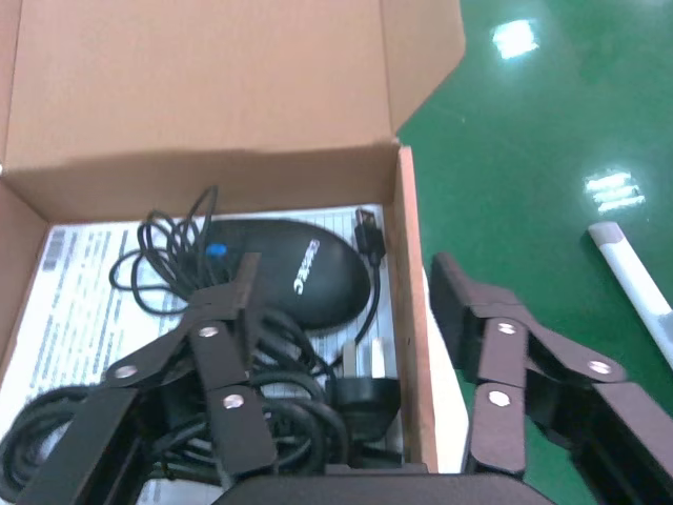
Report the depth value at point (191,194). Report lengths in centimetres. 25.2
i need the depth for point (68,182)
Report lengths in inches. 9.4
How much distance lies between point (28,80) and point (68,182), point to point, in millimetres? 58
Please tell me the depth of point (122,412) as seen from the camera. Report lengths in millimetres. 86
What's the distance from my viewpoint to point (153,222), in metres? 0.257
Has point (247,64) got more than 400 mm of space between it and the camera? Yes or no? No
